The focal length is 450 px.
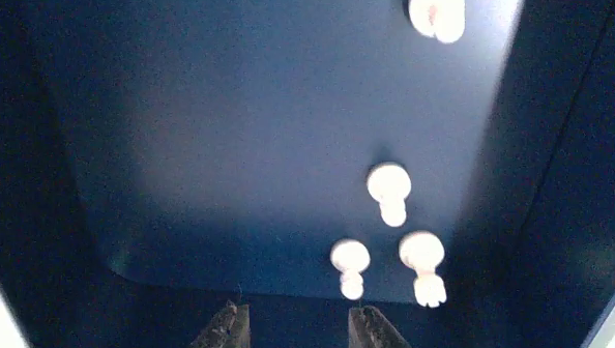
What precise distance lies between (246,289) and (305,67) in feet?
0.375

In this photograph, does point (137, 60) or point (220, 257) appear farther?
point (220, 257)

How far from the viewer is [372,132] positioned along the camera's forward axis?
0.539 ft

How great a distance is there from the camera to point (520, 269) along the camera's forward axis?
18.4cm

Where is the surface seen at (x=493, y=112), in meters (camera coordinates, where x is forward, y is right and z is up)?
(0.158, 0.065, 0.021)

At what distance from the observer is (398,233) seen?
19.1 centimetres

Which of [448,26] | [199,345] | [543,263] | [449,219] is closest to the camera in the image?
[199,345]

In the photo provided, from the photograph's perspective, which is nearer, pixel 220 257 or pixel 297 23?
pixel 297 23

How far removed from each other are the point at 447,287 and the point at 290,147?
10.1 cm

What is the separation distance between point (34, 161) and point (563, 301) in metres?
0.186

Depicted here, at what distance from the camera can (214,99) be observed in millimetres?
159

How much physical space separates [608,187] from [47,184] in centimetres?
18.6

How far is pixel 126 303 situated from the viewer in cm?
20.4

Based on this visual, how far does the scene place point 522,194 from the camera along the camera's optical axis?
17.6cm

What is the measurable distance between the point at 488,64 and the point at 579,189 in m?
0.049

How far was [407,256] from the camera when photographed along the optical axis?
190 millimetres

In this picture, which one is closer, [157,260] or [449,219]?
[449,219]

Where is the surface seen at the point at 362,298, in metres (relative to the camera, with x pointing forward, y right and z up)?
(0.213, 0.026, -0.059)

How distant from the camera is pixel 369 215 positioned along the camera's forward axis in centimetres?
18.6

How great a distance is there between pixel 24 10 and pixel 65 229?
0.083 meters

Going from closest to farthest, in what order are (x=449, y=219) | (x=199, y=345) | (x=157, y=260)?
(x=199, y=345) < (x=449, y=219) < (x=157, y=260)

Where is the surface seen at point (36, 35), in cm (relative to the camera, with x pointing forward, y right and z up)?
(14.8, -9.2, 4.7)

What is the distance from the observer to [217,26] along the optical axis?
0.473 feet
